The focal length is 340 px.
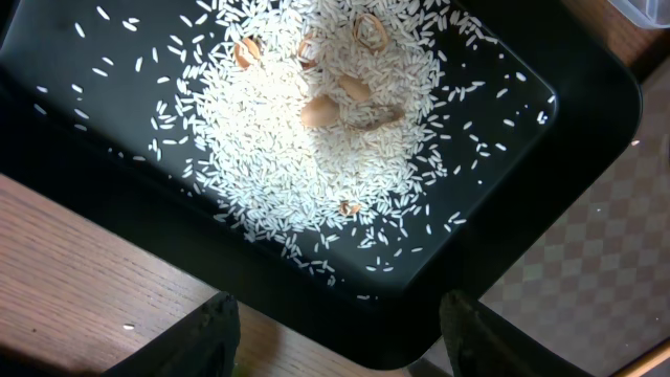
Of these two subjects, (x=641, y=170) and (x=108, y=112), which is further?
(x=641, y=170)

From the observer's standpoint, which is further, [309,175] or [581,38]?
[309,175]

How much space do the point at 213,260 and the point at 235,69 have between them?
96mm

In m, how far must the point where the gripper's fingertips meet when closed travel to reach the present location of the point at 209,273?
0.092

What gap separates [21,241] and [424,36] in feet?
0.824

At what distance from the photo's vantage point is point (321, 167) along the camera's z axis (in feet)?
0.599

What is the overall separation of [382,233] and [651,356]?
223 millimetres

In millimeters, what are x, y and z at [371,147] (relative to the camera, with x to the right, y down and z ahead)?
(18, -22, 180)

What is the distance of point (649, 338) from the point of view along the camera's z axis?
23.9cm

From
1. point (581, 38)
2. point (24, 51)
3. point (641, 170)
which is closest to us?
point (581, 38)

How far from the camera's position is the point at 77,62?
0.163m

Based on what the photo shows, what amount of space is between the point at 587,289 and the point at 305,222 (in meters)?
0.192

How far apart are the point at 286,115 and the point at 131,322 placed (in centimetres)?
16.8

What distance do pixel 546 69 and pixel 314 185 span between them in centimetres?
13.3

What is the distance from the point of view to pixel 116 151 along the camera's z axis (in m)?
0.178

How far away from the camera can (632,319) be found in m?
0.232

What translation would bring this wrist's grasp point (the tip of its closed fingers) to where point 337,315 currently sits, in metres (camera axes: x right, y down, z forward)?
(0.001, 0.041, 0.104)

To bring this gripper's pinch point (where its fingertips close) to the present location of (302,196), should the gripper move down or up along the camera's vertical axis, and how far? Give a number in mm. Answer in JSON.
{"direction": "up", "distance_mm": 30}

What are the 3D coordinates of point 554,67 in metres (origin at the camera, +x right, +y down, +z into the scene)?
(0.106, -0.060, 0.165)

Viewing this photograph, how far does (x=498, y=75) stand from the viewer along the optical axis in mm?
174

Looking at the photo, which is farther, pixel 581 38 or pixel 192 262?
pixel 192 262

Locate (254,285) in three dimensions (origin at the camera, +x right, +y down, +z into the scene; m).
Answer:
(-0.043, 0.050, 0.177)

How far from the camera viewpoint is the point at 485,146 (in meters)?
0.186

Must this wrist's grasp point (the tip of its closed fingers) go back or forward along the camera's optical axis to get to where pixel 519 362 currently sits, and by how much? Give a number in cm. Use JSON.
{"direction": "back", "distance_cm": 3.7}

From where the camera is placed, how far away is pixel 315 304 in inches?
7.70

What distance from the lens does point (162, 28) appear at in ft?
0.524

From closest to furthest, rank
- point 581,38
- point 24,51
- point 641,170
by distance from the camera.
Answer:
point 581,38 < point 24,51 < point 641,170
